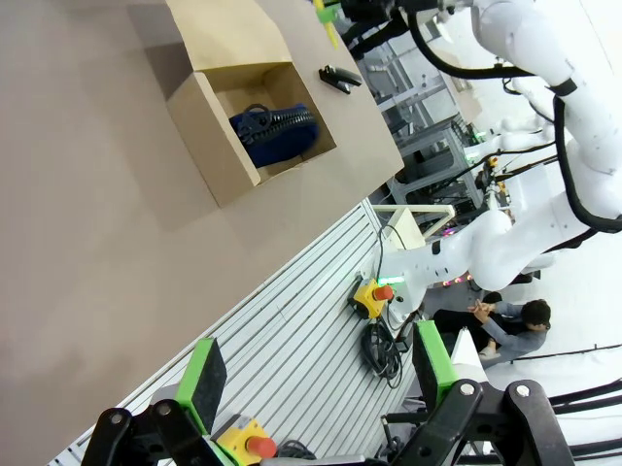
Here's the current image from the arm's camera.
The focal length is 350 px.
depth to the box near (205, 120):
0.447 m.
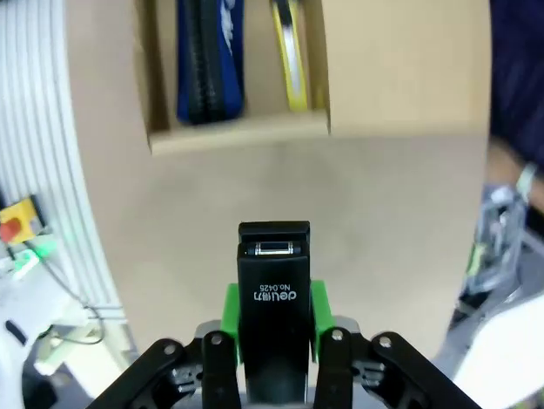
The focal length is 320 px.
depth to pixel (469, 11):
0.251 m.
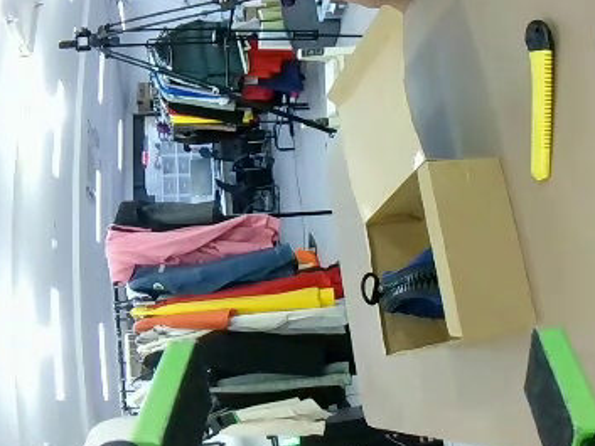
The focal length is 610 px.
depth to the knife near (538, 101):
0.507 m.
